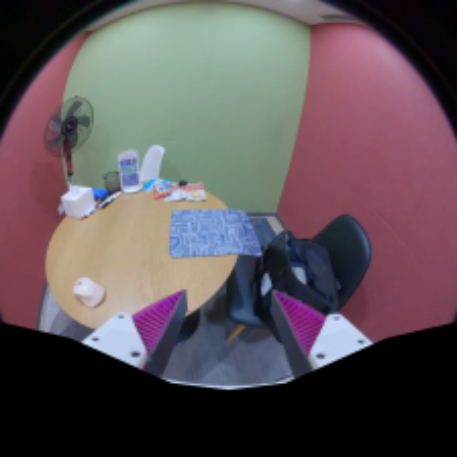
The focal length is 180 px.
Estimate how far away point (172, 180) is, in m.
1.59
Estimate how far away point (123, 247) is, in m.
0.49
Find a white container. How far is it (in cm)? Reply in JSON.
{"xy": [129, 168], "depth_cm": 70.4}
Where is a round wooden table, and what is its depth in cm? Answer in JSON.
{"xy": [133, 256], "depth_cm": 47.6}
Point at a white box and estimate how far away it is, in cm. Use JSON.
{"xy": [78, 200], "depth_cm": 52.7}
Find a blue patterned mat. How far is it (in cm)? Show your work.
Pixel: (217, 233)
Edge pixels: (170, 233), (256, 233)
Apparent span = 256 - 170 = 86 px
Real span ≈ 29.9 cm
Distance from the camera = focal length × real span / apparent span = 180 × 29.9 / 86 = 62.6 cm
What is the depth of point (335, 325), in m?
0.08
